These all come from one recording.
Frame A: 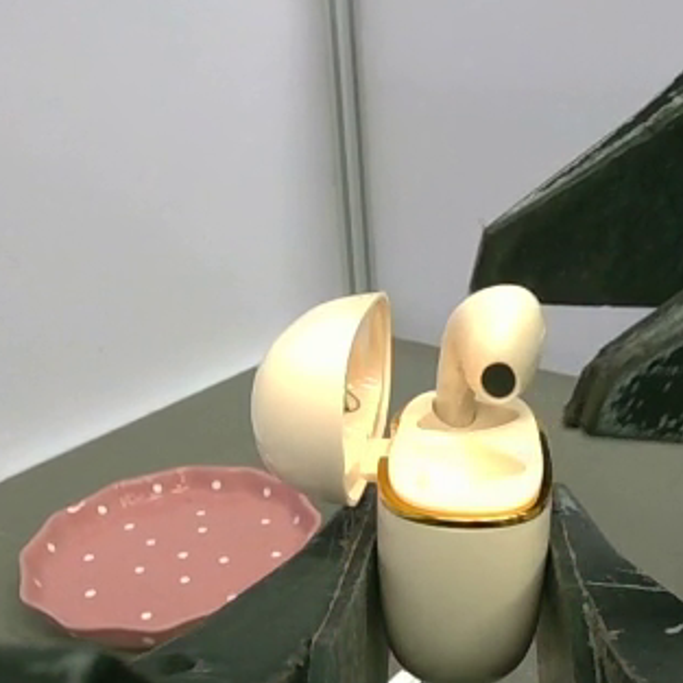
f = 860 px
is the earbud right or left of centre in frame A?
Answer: right
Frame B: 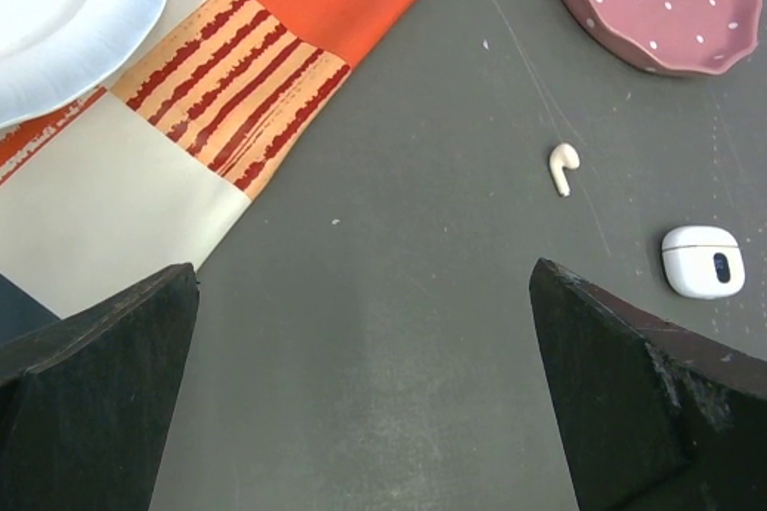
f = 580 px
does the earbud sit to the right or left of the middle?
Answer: right
